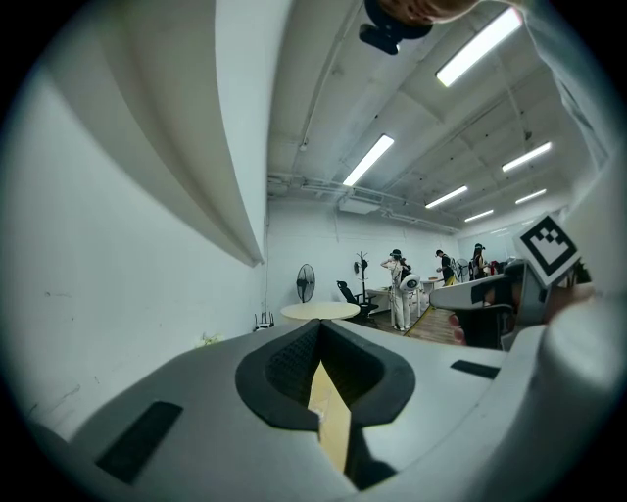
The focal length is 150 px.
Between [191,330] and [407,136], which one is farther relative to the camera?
[407,136]

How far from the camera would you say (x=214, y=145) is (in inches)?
10.82

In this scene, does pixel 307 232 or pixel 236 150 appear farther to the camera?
pixel 307 232

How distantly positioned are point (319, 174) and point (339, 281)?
2257 mm

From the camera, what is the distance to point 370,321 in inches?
120.17

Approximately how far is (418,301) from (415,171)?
308.7cm

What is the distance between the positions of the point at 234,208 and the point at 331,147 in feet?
7.196

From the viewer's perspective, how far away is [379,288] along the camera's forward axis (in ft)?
11.511

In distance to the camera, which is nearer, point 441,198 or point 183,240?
point 183,240

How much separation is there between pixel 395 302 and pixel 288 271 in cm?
227.9

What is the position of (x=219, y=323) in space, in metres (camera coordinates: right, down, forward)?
(-0.517, 0.399, 0.684)

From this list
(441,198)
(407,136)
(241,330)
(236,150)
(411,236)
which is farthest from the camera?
(411,236)

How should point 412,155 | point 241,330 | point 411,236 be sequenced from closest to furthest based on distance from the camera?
point 241,330
point 412,155
point 411,236

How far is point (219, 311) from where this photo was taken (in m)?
0.700

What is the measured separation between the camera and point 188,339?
347mm

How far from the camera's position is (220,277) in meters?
0.757

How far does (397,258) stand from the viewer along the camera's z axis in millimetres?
2787

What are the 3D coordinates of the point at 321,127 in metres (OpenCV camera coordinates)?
(0.107, -1.734, 1.738)

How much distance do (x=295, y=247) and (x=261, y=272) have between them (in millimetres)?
935

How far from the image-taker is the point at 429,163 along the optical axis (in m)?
2.459

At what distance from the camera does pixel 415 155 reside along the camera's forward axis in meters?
2.301

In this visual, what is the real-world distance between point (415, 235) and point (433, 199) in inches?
52.44

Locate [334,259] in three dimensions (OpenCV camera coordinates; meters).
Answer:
(0.489, 0.215, 3.534)
